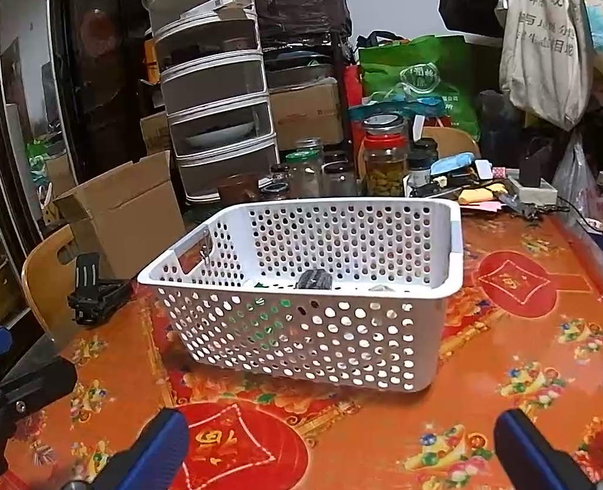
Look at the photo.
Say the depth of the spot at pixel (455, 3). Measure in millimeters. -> 775
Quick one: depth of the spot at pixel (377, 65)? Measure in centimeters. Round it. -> 115
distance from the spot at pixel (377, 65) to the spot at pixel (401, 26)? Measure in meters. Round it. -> 0.32
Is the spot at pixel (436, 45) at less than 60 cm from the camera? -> no
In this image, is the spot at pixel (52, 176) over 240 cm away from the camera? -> no
